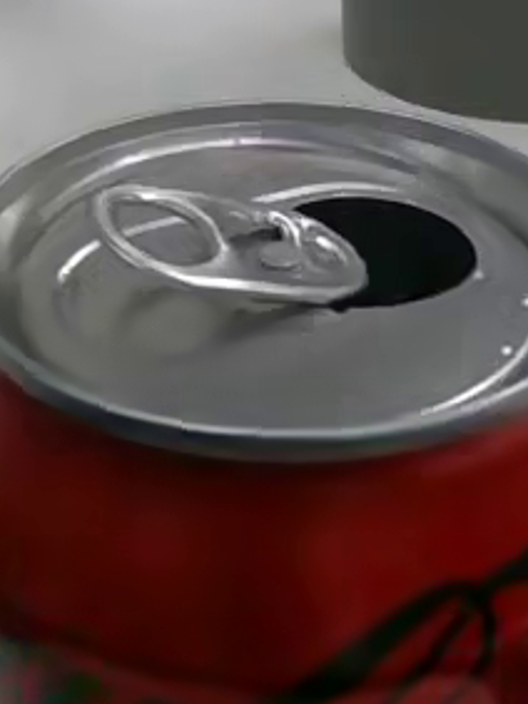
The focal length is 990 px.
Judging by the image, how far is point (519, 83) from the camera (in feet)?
1.322

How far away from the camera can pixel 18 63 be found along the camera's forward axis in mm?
471

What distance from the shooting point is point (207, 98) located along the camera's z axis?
0.438 m

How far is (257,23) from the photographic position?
524 millimetres

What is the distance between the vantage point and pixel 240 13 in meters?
0.537
